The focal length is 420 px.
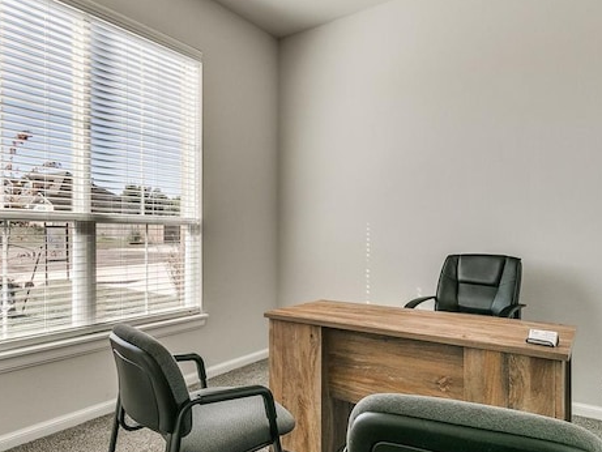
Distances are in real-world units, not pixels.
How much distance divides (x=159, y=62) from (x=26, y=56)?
90 centimetres

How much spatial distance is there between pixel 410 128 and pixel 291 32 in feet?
5.23

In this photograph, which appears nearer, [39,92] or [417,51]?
[39,92]

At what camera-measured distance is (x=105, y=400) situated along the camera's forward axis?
2759mm

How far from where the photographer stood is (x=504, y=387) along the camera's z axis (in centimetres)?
151

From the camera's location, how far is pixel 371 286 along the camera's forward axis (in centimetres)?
346

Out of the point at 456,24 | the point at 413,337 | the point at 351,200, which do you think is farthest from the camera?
the point at 351,200

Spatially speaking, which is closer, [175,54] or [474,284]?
[474,284]

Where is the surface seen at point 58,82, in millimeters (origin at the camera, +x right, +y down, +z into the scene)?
(-1399, -829, 2586)

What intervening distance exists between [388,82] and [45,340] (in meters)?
3.00

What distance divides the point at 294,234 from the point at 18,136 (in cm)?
223

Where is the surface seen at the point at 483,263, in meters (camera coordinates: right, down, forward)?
(1.20, 0.24, 2.62)

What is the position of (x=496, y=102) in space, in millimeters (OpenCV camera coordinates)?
(1392, -873, 2865)

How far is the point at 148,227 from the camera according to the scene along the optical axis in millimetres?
3128

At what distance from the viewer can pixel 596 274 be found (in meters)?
2.47

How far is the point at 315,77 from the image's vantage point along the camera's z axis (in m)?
3.89

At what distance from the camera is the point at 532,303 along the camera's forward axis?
8.83 ft

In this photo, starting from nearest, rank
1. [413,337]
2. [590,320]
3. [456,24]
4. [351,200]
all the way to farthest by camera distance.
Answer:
[413,337] → [590,320] → [456,24] → [351,200]

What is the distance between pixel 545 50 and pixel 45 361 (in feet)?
11.9

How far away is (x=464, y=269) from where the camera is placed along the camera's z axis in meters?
2.68

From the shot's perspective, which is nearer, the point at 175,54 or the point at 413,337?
the point at 413,337

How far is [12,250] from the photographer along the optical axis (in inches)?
95.1

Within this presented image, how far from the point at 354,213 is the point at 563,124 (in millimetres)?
1683
